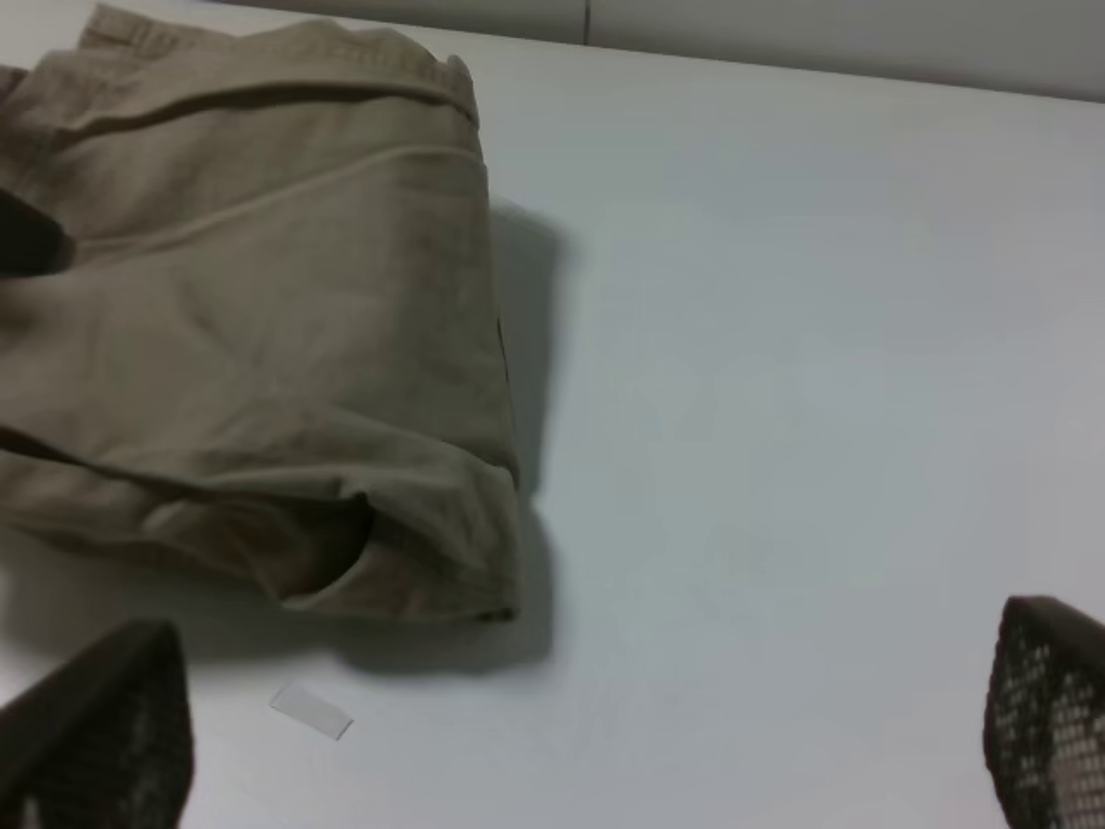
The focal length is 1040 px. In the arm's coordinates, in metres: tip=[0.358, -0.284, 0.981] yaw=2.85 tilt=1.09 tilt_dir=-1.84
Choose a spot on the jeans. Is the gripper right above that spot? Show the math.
Jeans: at (261, 330)
Where the gripper would land: below the image
Gap right in the image ~ -0.118 m
Gap up in the image ~ 0.222 m
Image right, in the arm's axes = (cos(yaw), sin(yaw)) = (cos(2.85), sin(2.85)) = (-0.958, 0.287)
Image up, in the arm's axes = (-sin(yaw), cos(yaw)) = (-0.287, -0.958)
Move = gap right * image right + gap up * image up = -0.118 * (-0.958, 0.287) + 0.222 * (-0.287, -0.958) = (0.049, -0.247) m
Target = tip + move = (0.358, -0.284) + (0.049, -0.247) = (0.407, -0.531) m
Distance to move = sqrt(0.049**2 + (-0.247)**2) = 0.252 m
Lined up (within 0.02 m)? 0.252 >= 0.02, so no
